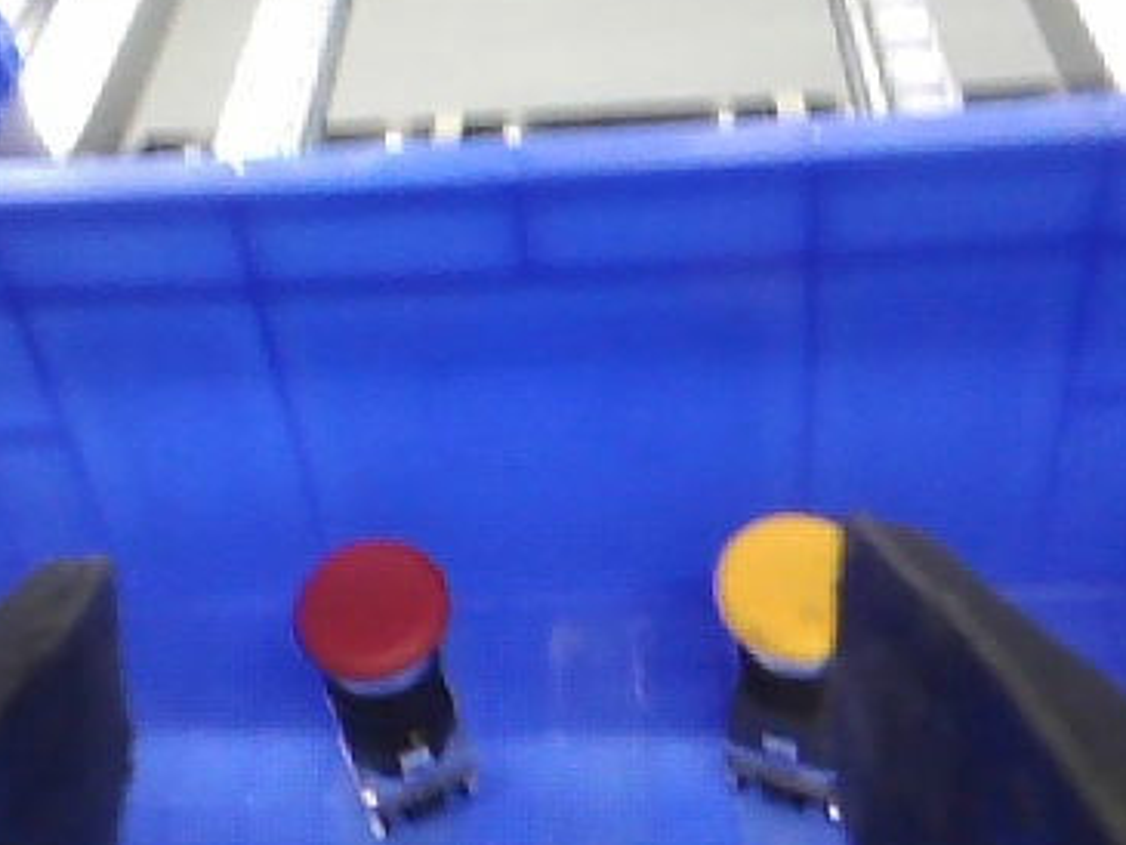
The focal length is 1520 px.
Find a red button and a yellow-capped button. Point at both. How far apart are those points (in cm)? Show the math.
Red button: pixel (374, 612), depth ≈ 37.1 cm
Yellow-capped button: pixel (778, 565), depth ≈ 36.1 cm
Gap across the image ≈ 9.7 cm
Depth gap = 37.1 - 36.1 = 1.0 cm
Straight-line distance = √(gap across the image² + depth gap²) = √(9.7² + 1.0²) = 9.8 cm
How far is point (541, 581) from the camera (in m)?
0.450
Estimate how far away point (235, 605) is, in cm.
46.6
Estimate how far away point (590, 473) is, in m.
0.420
